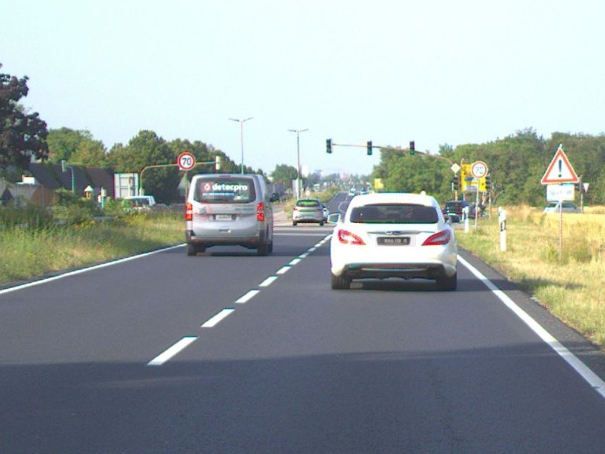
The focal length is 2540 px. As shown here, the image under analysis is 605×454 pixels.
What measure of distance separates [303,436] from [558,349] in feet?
27.7

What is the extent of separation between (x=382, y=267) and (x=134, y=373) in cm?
1627

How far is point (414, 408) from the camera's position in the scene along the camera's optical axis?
678 inches

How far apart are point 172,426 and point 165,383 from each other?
3.46m

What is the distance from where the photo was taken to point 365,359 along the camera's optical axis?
859 inches

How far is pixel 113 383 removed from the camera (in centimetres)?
1924

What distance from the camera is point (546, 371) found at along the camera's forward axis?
20394 mm

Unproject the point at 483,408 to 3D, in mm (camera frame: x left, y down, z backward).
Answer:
(-1233, 1229, -17283)

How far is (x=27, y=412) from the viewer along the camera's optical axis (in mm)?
16957

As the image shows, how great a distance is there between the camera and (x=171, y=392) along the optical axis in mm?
18553

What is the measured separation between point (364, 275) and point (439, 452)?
882 inches

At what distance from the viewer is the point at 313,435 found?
15.4 metres

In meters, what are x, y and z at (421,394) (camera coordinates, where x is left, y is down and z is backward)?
(-0.86, 1.20, -18.25)

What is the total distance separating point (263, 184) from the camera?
5703 centimetres

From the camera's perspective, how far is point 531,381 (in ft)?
64.1

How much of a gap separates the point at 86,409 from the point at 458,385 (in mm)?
3448

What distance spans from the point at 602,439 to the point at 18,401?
471 centimetres

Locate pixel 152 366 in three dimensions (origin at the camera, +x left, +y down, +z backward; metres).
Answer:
(1.23, 1.15, -21.09)

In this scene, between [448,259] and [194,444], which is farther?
[448,259]
